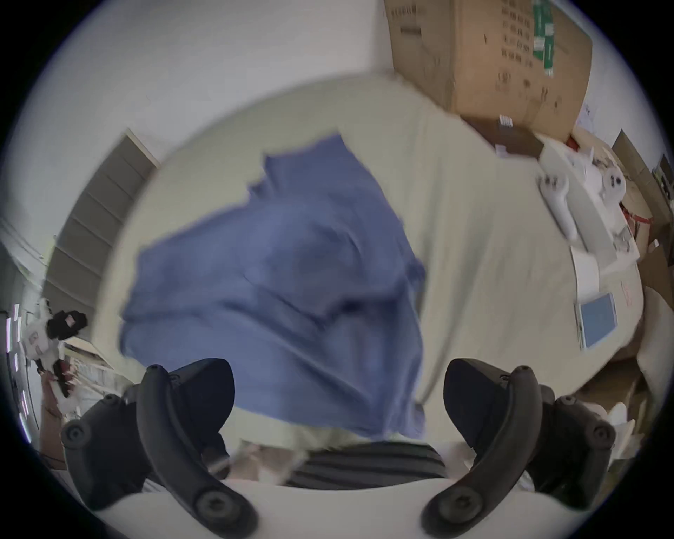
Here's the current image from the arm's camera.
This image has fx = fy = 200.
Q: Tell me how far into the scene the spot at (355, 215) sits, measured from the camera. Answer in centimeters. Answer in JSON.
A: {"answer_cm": 25.9}
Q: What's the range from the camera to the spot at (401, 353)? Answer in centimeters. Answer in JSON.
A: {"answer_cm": 18.4}
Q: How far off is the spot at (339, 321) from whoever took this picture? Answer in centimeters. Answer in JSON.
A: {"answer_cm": 21.3}
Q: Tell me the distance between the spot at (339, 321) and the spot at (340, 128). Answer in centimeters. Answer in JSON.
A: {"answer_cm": 38.6}
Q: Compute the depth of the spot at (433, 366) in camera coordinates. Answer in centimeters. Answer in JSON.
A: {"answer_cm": 17.5}
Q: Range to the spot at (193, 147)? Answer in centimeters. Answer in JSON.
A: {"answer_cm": 57.4}
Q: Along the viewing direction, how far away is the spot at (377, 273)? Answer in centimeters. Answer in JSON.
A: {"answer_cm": 22.5}
